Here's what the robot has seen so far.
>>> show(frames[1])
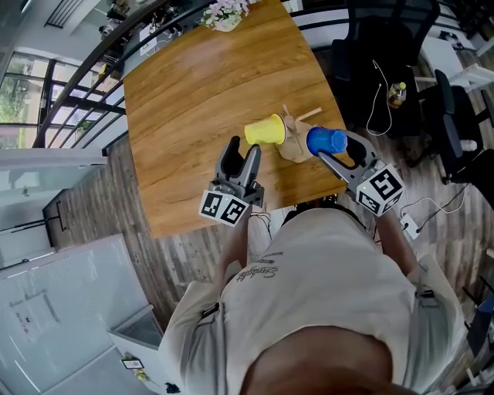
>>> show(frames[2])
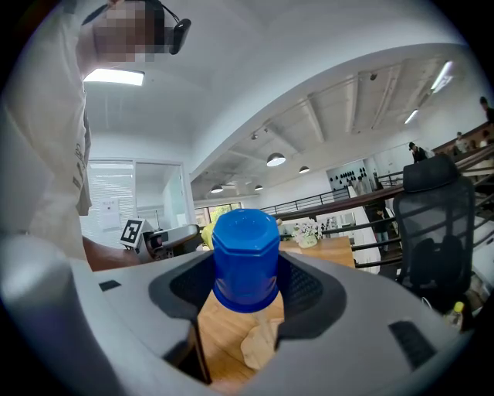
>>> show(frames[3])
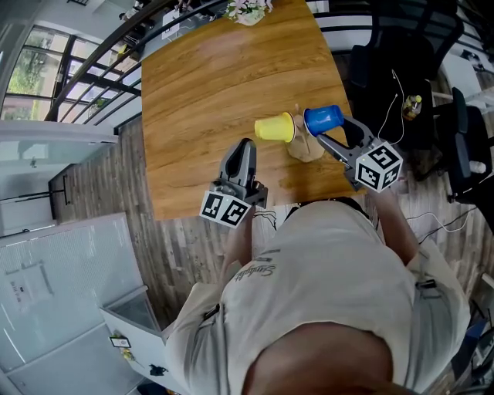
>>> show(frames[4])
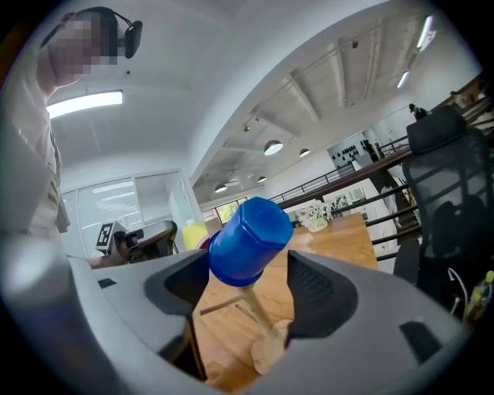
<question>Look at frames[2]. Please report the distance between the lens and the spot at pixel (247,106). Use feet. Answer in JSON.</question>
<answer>{"value_ft": 4.1}</answer>
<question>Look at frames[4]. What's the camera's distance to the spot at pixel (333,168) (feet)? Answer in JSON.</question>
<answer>{"value_ft": 16.7}</answer>
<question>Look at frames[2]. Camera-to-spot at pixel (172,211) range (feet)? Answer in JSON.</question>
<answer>{"value_ft": 6.8}</answer>
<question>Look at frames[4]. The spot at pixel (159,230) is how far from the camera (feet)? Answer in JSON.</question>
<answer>{"value_ft": 0.6}</answer>
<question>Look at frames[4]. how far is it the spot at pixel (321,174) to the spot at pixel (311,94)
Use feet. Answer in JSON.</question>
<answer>{"value_ft": 12.7}</answer>
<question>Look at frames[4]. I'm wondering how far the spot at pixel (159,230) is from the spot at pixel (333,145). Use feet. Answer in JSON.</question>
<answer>{"value_ft": 23.3}</answer>
